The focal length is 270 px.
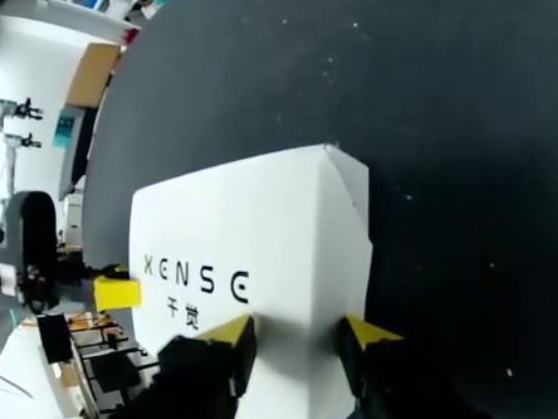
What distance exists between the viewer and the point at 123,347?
212.6 cm

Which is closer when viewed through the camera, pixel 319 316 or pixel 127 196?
pixel 319 316

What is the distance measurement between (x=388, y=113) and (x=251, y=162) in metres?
0.078

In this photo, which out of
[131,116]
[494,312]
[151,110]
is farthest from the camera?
[131,116]

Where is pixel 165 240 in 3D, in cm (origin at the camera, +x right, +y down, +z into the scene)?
(-7.8, 2.1, 16.8)

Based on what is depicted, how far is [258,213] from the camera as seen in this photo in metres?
0.115

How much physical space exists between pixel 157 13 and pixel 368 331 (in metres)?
0.744

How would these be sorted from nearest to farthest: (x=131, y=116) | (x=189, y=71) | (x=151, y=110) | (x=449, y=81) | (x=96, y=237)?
(x=449, y=81)
(x=189, y=71)
(x=151, y=110)
(x=131, y=116)
(x=96, y=237)

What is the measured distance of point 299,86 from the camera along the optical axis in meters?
0.166

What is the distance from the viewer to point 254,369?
0.108m

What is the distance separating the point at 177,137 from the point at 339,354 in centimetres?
25.2

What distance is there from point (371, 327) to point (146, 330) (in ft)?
0.624

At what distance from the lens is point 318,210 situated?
99 mm

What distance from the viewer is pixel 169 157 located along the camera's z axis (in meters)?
0.268

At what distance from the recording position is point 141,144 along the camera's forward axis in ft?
1.089

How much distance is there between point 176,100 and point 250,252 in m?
0.247

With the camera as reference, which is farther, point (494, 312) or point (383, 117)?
point (383, 117)

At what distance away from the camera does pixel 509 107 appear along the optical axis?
0.085 metres

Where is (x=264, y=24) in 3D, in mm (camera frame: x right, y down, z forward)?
(-16, -170, 199)

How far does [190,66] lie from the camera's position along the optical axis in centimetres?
27.2

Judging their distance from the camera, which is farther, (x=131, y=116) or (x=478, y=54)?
(x=131, y=116)

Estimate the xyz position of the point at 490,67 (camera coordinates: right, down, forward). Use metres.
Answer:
(0.110, -0.077, 0.090)

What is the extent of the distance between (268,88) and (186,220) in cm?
11.3
